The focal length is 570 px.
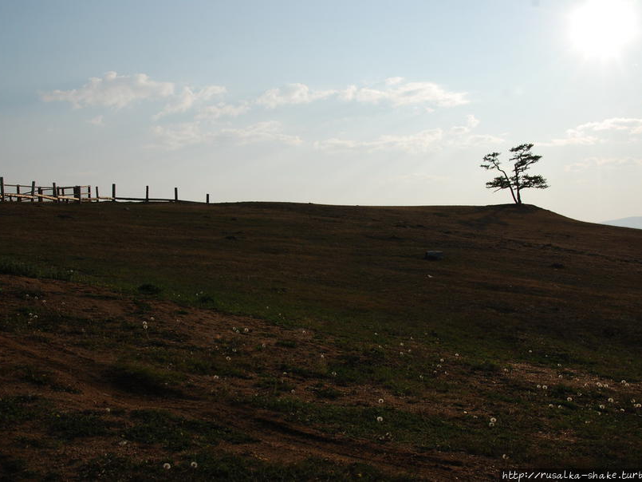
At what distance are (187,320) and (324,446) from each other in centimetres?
886

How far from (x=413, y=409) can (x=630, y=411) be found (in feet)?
18.7

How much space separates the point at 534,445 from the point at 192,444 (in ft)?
20.9

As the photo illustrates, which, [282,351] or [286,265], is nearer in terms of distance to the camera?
[282,351]

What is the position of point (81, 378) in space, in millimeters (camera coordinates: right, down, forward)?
(-4928, 2834, 11850)

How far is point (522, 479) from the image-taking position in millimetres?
9475

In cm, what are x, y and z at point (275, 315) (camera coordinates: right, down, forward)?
(-169, 277, 2135)

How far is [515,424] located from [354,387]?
12.2 ft

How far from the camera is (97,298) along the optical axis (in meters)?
18.1

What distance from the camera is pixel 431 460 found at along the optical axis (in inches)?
387

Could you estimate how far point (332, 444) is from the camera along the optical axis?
1016 centimetres

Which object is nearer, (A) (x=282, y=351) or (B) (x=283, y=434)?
(B) (x=283, y=434)

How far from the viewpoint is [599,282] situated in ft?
125

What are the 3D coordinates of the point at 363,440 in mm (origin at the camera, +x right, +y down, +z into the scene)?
(767, 3612, 10427)

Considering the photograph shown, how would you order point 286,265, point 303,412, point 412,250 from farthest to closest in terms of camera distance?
point 412,250 → point 286,265 → point 303,412

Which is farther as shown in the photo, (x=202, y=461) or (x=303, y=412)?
(x=303, y=412)

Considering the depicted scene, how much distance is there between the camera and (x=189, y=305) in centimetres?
2040

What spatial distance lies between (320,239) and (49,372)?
35.6m

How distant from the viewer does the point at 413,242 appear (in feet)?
158

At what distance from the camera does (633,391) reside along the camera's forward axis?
16.1m

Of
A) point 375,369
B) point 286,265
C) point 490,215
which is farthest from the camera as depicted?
point 490,215

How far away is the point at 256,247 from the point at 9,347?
28591mm

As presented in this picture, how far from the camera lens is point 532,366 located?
739 inches
